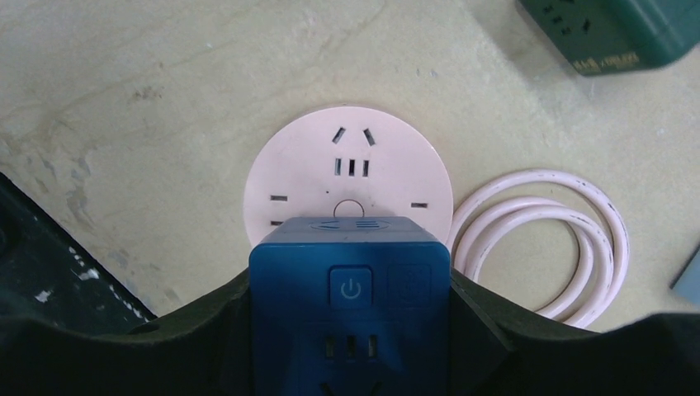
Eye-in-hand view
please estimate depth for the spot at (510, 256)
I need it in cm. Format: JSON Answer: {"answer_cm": 21.0}
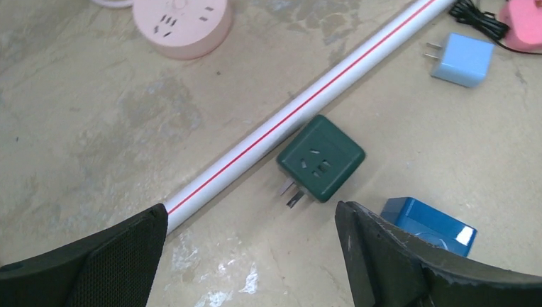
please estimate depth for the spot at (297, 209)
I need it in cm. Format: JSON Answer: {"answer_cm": 30.1}
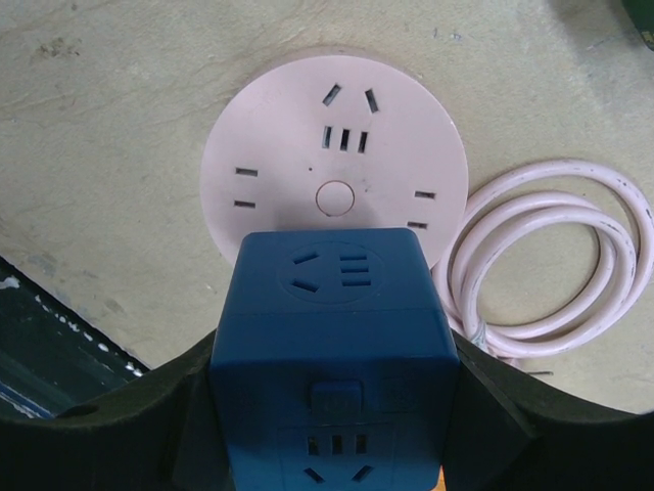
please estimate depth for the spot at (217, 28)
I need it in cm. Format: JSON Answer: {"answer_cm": 16.4}
